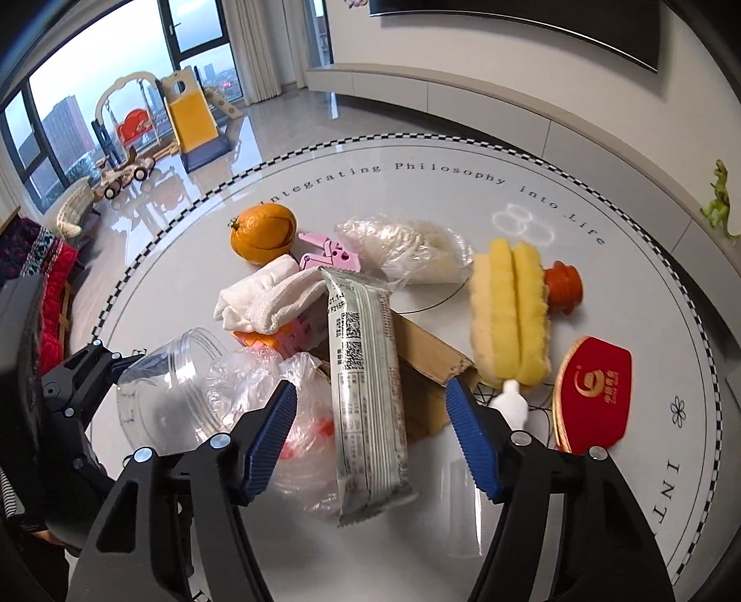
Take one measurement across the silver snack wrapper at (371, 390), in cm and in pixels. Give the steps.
Actual size ≈ 3.3 cm
Edge pixels: (332, 396), (400, 386)
Apparent size = √((400 − 332)² + (396 − 386)²) = 69 px
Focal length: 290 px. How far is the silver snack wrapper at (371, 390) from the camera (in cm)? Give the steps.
Depth = focal length × actual size ÷ apparent size = 290 × 3.3 ÷ 69 = 13.9 cm
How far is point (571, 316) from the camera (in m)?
0.200
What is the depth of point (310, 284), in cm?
17.4
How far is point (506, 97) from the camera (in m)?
0.808
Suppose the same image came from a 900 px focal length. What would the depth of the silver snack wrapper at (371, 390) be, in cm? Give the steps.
Depth = focal length × actual size ÷ apparent size = 900 × 3.3 ÷ 69 = 43.0 cm
